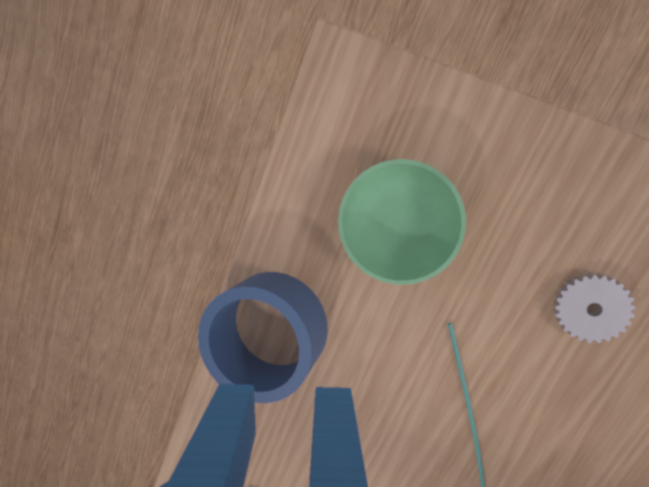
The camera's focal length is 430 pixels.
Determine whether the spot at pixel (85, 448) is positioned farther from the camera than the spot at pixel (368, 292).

Yep

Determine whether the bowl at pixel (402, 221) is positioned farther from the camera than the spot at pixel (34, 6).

Nope

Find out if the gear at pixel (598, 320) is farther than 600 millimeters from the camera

Nope

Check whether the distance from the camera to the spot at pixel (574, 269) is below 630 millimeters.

Yep

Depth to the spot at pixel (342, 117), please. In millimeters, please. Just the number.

331

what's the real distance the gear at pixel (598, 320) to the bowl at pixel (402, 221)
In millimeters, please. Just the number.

152

